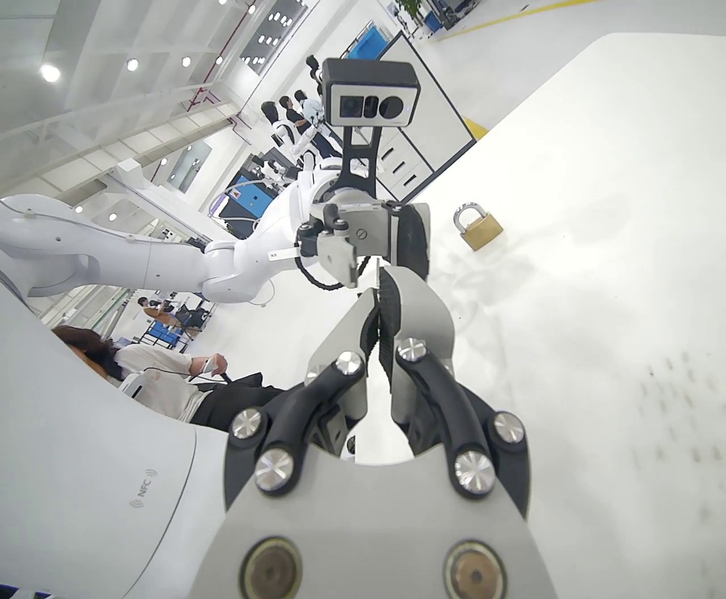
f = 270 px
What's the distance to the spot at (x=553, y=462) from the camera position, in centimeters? Approximately 17.0 cm.
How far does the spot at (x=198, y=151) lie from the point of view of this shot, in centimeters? Approximately 504.3 cm.
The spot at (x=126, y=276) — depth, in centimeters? Approximately 43.7 cm.
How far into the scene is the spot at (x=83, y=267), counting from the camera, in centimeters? Approximately 39.6 cm.
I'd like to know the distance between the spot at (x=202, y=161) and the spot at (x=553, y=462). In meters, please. Approximately 6.427 m.
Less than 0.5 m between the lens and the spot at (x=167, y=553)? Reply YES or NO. YES.
